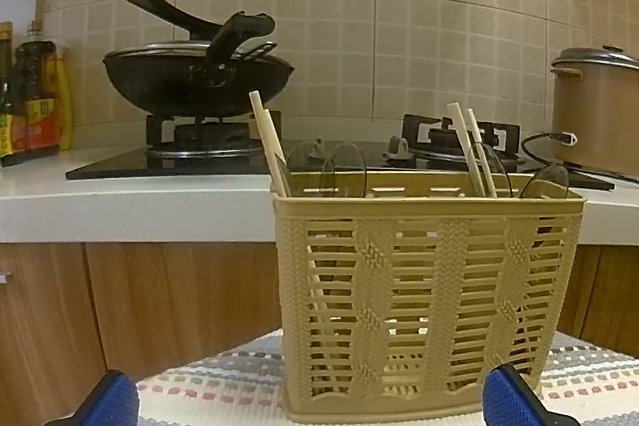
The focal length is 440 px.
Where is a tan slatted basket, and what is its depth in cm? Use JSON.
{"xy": [410, 289], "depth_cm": 23.9}
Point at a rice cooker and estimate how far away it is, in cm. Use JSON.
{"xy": [610, 100], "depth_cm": 65.7}
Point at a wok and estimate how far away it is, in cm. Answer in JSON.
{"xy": [201, 77], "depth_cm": 55.1}
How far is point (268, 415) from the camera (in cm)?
27.8
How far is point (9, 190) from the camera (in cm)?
43.8
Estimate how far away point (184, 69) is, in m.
0.541
